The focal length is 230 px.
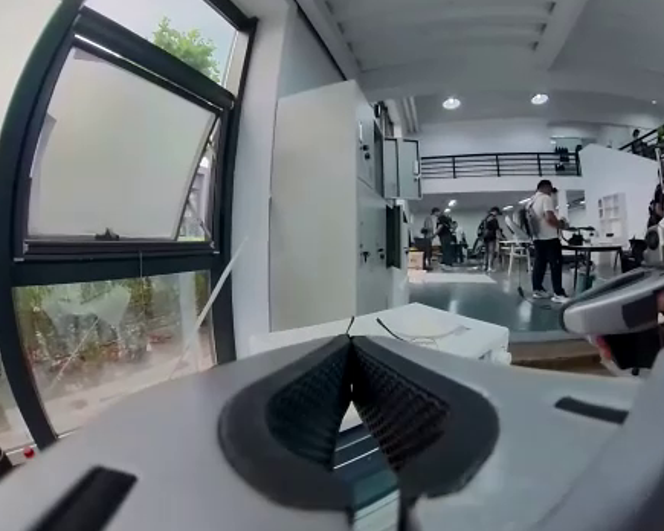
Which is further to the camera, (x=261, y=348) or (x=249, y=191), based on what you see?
(x=249, y=191)

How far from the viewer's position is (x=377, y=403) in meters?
0.09

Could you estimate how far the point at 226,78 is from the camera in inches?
39.77

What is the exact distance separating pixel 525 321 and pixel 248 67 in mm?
3178

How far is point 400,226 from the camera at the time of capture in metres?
1.39

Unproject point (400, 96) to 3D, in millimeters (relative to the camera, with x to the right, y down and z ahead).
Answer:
(689, -1682, 1861)

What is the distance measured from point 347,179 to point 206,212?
750 mm

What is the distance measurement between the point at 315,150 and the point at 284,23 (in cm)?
91.1

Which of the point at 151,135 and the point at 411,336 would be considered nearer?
the point at 411,336

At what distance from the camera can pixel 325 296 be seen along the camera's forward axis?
3.050 ft

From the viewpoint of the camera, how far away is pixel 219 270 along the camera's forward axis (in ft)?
3.68

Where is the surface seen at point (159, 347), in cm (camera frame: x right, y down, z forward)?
(-95.5, 48.7, 113.0)

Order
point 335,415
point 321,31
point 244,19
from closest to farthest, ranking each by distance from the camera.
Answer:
point 335,415 → point 244,19 → point 321,31

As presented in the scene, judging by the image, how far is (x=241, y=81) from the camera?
98.6cm

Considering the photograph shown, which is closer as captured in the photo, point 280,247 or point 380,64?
point 280,247

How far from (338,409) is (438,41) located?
2.47 m

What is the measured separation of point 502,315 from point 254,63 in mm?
3157

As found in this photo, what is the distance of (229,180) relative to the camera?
1.06 m

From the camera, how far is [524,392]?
0.05m

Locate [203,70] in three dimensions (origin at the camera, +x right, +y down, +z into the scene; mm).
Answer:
(-725, -1015, 885)

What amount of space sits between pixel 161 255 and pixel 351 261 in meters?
0.76

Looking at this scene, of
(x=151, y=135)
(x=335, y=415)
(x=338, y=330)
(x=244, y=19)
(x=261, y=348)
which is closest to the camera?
(x=335, y=415)

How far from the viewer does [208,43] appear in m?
0.83
